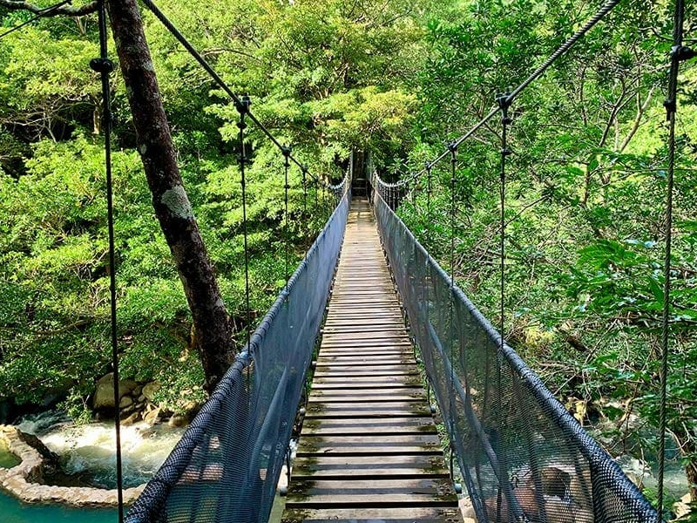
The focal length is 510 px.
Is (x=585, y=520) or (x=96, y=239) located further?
(x=96, y=239)

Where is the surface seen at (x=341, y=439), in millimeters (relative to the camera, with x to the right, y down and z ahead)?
(-37, 907, 2579)

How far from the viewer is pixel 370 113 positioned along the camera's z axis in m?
9.47

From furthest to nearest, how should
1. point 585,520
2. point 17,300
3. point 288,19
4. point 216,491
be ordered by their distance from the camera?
point 288,19, point 17,300, point 216,491, point 585,520

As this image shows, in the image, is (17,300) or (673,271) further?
(17,300)

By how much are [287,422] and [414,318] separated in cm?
159

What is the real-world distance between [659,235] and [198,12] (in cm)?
1119

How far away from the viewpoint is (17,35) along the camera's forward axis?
8731 mm

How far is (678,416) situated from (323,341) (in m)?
2.67

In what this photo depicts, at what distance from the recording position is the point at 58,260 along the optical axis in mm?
6814

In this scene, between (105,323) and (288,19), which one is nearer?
(105,323)

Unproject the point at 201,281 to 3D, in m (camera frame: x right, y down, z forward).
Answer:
(-0.73, 0.10, 2.51)

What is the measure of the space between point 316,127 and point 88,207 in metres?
5.21

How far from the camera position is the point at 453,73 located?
13.3ft

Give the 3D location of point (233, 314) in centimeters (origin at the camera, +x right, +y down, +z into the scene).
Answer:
(-174, 79, 764)

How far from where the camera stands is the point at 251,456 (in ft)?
4.17

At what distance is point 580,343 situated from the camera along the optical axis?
3678 millimetres

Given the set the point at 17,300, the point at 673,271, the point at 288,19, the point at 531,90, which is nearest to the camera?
the point at 673,271

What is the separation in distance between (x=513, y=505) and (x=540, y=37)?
3.44 m

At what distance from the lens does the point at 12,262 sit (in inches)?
276

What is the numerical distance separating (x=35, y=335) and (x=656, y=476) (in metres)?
7.74

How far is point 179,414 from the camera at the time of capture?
27.5 feet

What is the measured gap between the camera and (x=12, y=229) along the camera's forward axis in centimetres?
717
